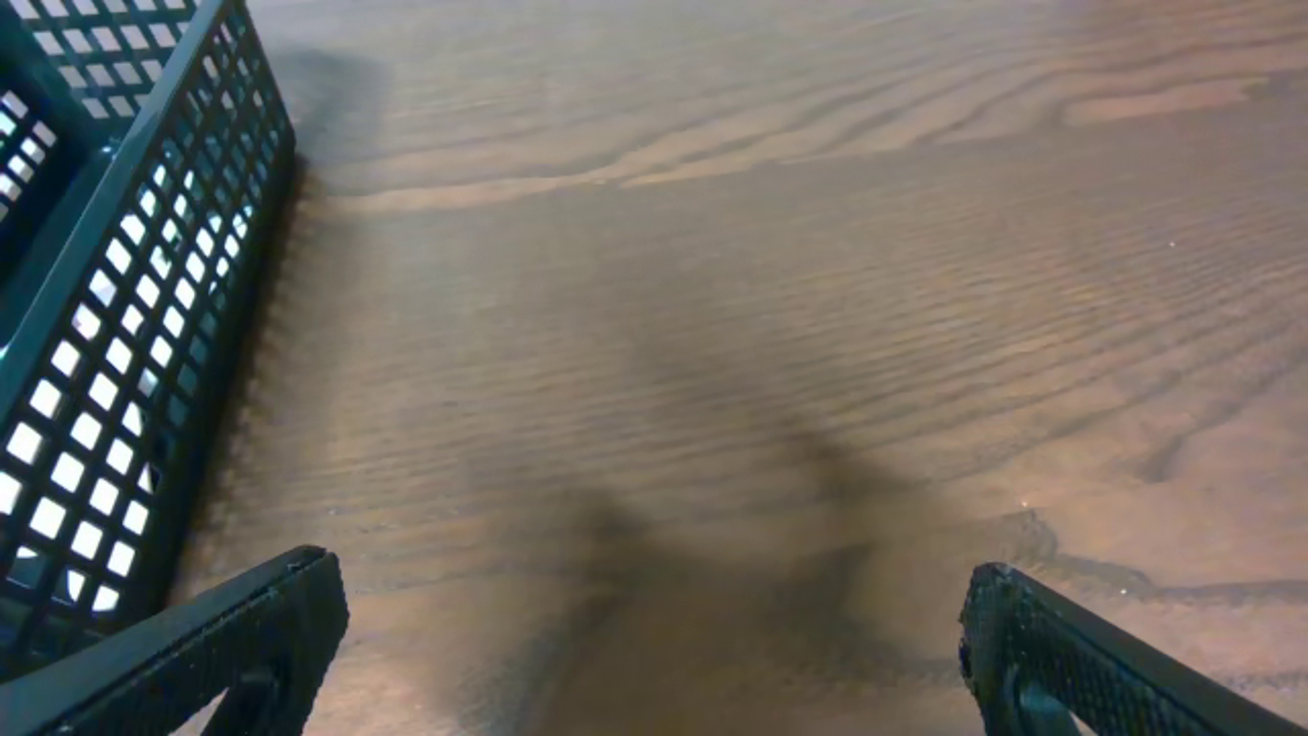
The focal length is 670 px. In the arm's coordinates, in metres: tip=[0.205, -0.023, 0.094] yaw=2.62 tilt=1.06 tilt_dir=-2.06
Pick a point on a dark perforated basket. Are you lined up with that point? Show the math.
Dark perforated basket: pixel (148, 140)
Spot straight below the gripper: (668, 724)
Gap right in the image ≈ -0.158 m
Gap up in the image ≈ 0.149 m
Image right, in the arm's axes = (cos(yaw), sin(yaw)) = (cos(2.62), sin(2.62)) = (-0.867, 0.498)
Image up, in the arm's axes = (-sin(yaw), cos(yaw)) = (-0.498, -0.867)
Move = gap right × image right + gap up × image up = -0.158 × (-0.867, 0.498) + 0.149 × (-0.498, -0.867) = (0.063, -0.208) m
Goal = tip + move = (0.205, -0.023) + (0.063, -0.208) = (0.268, -0.231) m
Distance to move = √(0.063² + (-0.208)²) = 0.217 m
Lined up (within 0.02 m)? 0.217 ≥ 0.02, so no
